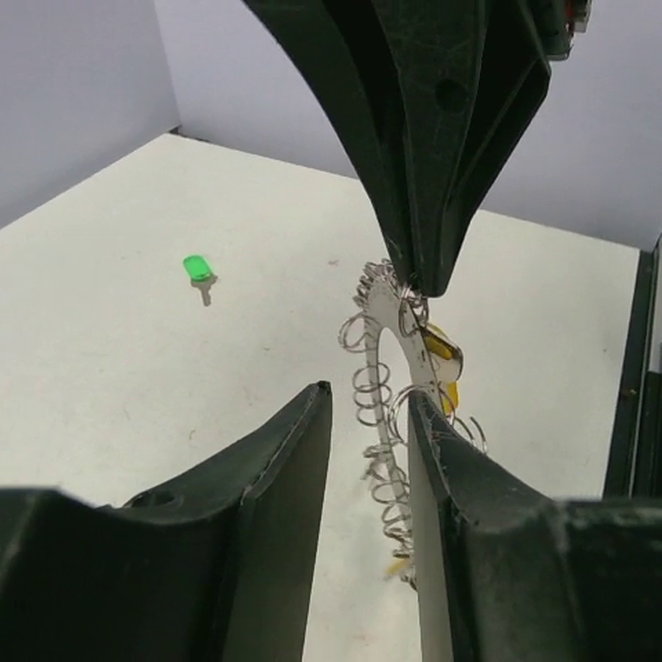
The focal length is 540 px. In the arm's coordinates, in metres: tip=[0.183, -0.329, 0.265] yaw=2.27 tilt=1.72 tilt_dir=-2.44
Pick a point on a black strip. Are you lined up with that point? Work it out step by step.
Black strip: at (622, 462)
Going straight down, the gripper lands: below the image
Error right in the image ≈ 0.202 m
Error up in the image ≈ 0.157 m
Image right, in the arm's axes = (cos(yaw), sin(yaw)) = (cos(2.27), sin(2.27)) = (-0.644, 0.765)
Image up, in the arm's axes = (-sin(yaw), cos(yaw)) = (-0.765, -0.644)
Move = error right * image right + error up * image up = 0.202 * (-0.644, 0.765) + 0.157 * (-0.765, -0.644) = (-0.250, 0.053) m
Target = tip + move = (0.183, -0.329) + (-0.250, 0.053) = (-0.067, -0.276) m
Length of the move = sqrt((-0.250)^2 + 0.053^2) = 0.256 m
Lined up (within 0.02 m)? 0.256 >= 0.02, so no
